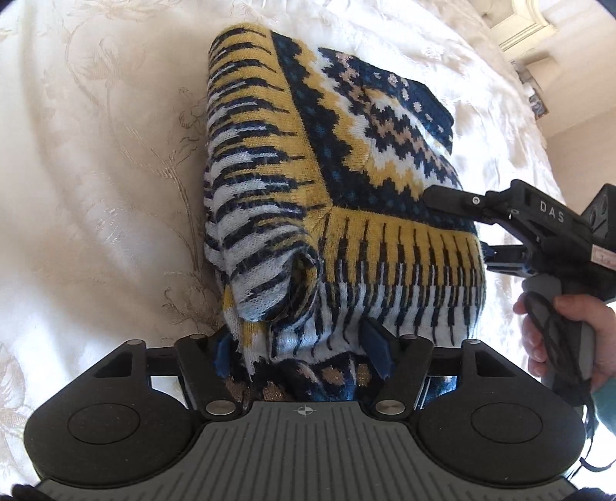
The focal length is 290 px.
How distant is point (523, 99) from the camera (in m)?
0.766

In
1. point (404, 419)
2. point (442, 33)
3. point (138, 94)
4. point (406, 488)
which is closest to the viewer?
point (406, 488)

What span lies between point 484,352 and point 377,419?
0.050 m

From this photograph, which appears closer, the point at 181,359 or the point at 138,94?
the point at 181,359

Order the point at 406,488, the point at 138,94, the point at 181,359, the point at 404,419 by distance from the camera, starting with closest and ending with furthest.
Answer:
the point at 406,488 < the point at 404,419 < the point at 181,359 < the point at 138,94

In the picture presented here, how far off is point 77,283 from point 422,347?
6.47 inches

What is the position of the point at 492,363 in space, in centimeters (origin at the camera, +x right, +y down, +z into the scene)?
(6.1, 3.5, 7.5)

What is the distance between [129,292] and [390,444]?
13.9 cm

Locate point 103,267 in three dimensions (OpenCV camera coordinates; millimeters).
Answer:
(-107, 5, 124)

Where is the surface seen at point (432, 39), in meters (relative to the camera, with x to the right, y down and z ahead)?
(0.238, -0.411, 0.385)

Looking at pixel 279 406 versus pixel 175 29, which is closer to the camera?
pixel 279 406

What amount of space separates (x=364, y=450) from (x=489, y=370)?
0.183 ft

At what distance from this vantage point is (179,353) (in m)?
0.084

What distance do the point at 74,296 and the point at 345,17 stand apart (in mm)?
378

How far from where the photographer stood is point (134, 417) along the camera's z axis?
0.051 metres

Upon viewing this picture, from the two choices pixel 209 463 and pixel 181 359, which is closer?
pixel 209 463

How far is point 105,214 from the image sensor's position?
12.6 centimetres

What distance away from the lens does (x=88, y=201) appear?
120mm

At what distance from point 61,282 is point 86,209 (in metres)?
0.042

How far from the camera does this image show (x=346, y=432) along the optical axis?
53 mm

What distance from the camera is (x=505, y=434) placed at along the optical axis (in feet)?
0.140

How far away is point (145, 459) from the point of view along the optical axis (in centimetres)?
3.9

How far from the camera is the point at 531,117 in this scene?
29.75 inches
